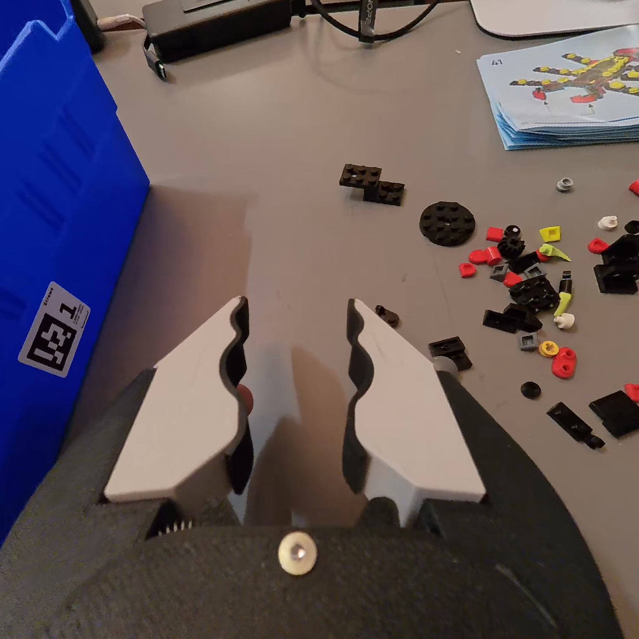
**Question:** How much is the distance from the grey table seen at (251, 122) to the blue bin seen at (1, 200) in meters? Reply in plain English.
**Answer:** Between the grey table seen at (251, 122) and the blue bin seen at (1, 200), the distance is 0.189 m.

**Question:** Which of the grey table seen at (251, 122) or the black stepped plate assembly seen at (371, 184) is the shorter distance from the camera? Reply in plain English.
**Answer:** Out of the grey table seen at (251, 122) and the black stepped plate assembly seen at (371, 184), closest to the camera is the black stepped plate assembly.

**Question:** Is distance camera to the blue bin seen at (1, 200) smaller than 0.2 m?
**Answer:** yep

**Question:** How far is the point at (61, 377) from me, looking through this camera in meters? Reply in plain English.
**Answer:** The point at (61, 377) appears at a camera distance of 0.154 m.

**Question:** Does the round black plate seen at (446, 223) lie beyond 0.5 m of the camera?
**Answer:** nope

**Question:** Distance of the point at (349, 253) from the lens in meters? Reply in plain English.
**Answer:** The depth at the point at (349, 253) is 0.201 m.

